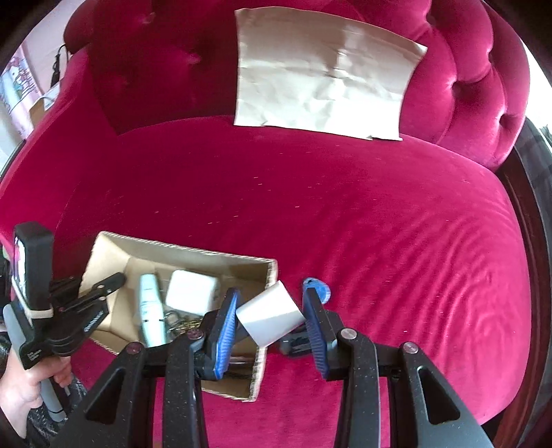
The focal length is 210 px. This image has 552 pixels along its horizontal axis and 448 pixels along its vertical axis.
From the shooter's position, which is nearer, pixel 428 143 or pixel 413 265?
pixel 413 265

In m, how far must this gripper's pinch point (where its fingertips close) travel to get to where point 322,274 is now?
0.112

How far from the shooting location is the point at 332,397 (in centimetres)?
17.3

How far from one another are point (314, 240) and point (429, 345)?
0.666 feet

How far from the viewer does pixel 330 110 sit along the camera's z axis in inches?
12.16

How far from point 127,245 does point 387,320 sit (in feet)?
1.016

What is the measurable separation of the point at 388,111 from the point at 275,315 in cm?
39.9

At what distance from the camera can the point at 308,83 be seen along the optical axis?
288 millimetres

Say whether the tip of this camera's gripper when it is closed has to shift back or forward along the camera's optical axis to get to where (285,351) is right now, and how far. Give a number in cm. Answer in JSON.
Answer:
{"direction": "forward", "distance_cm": 4.3}

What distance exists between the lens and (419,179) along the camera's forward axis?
0.898ft

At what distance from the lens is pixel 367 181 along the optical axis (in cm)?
27.3

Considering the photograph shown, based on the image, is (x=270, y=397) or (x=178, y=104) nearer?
(x=270, y=397)

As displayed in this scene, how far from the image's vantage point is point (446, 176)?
0.277 metres

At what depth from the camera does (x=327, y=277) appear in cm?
22.6

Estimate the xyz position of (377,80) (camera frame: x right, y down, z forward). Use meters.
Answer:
(0.183, -0.278, 0.259)

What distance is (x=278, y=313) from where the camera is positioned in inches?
4.02

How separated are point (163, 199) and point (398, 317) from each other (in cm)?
34.7

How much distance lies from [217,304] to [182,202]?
15.1cm

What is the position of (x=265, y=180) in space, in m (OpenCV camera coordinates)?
(-0.010, -0.080, 0.278)

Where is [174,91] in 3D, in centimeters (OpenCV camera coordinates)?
(-20.3, -30.6, 32.4)

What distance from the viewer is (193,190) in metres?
0.278

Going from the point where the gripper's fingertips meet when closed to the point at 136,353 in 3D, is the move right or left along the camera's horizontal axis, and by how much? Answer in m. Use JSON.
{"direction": "left", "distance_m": 0.051}

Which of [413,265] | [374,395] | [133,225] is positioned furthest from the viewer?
[133,225]

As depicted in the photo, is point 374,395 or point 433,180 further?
point 433,180

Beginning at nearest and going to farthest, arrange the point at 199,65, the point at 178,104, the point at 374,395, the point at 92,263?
the point at 374,395
the point at 92,263
the point at 199,65
the point at 178,104

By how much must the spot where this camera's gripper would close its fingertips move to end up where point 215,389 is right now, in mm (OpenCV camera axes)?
(-46, 82, 3)

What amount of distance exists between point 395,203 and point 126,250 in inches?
14.35
